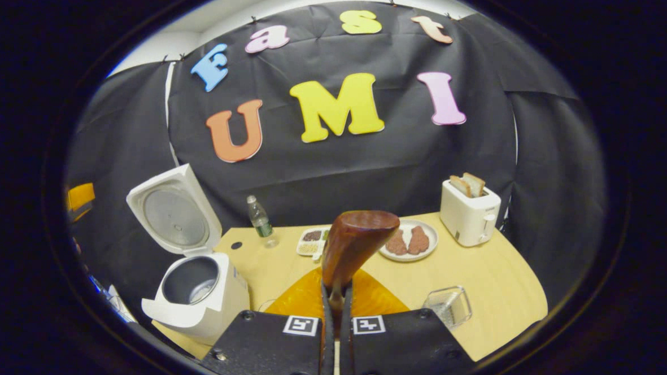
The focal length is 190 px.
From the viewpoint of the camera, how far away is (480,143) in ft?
2.078

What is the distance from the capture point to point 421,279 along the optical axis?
1.179 ft

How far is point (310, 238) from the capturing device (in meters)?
0.627

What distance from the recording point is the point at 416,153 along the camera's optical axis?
2.306ft

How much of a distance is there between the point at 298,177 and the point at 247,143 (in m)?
0.301

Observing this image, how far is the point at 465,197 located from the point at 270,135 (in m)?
0.783

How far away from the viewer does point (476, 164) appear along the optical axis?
0.665 meters

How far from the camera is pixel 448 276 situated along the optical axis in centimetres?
33.7

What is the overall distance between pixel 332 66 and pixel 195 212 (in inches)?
31.70

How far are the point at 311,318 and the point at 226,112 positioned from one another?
92.1 centimetres

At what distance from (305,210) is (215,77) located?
0.935 meters

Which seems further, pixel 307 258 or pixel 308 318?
pixel 307 258

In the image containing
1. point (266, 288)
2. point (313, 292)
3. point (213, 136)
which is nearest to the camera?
point (313, 292)

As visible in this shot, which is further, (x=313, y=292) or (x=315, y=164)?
(x=315, y=164)

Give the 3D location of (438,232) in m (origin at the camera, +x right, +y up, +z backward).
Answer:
(0.353, -0.168, -0.516)

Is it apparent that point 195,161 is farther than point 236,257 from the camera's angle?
Yes

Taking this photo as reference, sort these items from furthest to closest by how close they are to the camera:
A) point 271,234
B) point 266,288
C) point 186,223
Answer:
1. point 271,234
2. point 266,288
3. point 186,223

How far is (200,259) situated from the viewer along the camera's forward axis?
0.340 m

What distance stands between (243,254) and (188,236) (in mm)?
298

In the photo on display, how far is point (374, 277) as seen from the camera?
16.20 inches

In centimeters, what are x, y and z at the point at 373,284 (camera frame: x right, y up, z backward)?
(2.8, -7.4, -10.5)

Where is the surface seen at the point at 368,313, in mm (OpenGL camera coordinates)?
(19, -74, -71)

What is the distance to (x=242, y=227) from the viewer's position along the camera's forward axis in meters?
0.814
